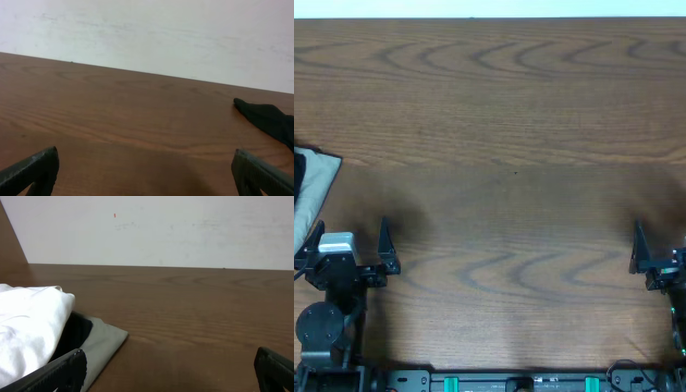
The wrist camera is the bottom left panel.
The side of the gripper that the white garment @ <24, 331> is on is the left.
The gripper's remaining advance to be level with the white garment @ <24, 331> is 0.09 metres.
